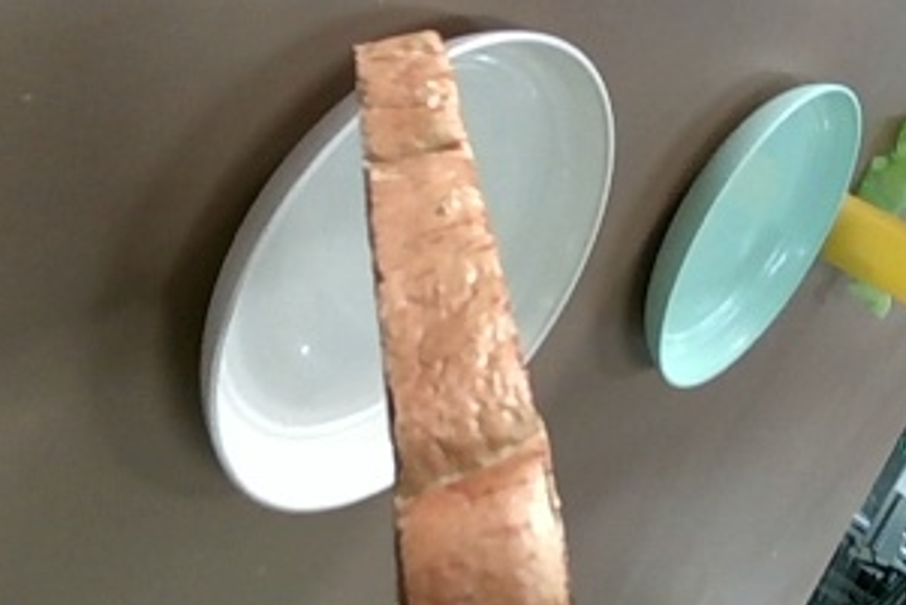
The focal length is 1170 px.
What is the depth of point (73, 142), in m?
0.305
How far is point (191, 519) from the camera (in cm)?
42.2
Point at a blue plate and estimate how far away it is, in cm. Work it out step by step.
Location: (750, 227)
Endpoints: (665, 376), (831, 86)
Size in the image = sqrt((831 - 665)^2 + (376 - 86)^2) = 334 px
True size: about 19.0 cm
Distance from the camera = focal length * true size / size in the image = 1170 * 19.0 / 334 = 66.6 cm
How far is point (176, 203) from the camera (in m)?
0.343
